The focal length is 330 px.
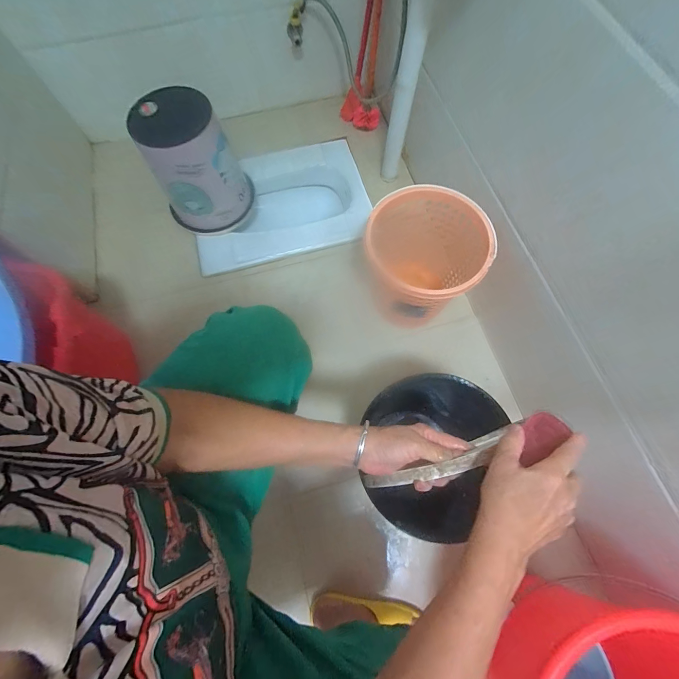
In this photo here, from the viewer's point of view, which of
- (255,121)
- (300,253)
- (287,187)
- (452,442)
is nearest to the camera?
(452,442)

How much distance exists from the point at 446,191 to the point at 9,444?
76.1 centimetres

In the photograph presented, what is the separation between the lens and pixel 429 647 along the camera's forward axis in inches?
9.73

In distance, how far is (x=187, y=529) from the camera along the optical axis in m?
0.291

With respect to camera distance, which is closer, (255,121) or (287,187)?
(287,187)

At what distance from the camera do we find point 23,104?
1.046 meters

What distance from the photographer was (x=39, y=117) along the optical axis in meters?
1.078

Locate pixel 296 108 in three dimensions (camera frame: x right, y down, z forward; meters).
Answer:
(-0.167, -0.898, 1.278)

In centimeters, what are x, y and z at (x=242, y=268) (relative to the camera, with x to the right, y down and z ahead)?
(-28.8, -21.2, 98.1)

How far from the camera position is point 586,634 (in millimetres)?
395

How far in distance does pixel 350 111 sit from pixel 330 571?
1366mm

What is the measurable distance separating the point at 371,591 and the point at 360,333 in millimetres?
573

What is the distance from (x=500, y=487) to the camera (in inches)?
12.06

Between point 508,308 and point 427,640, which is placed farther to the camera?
point 508,308

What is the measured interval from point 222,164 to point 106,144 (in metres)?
0.654

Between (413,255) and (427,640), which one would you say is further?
(413,255)

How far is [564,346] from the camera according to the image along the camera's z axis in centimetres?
69.9

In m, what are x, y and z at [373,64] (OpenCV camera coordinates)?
(0.108, -0.867, 1.039)

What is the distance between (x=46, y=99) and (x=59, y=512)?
1451 mm

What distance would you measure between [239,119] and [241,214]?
526 millimetres

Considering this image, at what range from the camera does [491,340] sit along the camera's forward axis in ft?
2.700

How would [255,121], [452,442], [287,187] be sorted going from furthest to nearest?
1. [255,121]
2. [287,187]
3. [452,442]

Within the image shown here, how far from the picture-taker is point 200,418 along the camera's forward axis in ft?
1.075
